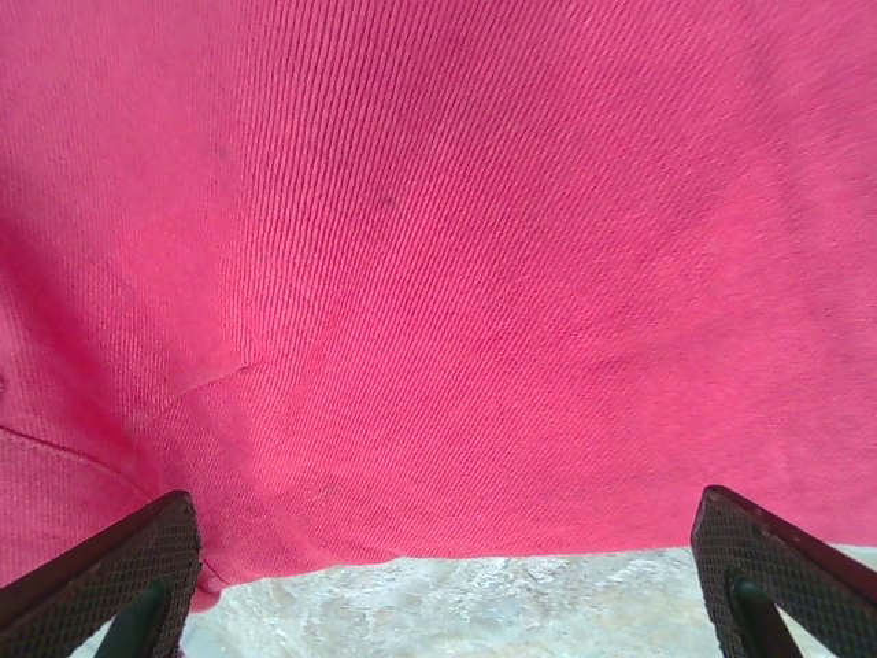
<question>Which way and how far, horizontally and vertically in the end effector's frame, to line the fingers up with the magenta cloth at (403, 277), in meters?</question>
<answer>0.01 left; 0.02 up</answer>
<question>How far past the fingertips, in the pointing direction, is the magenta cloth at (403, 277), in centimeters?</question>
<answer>6</answer>
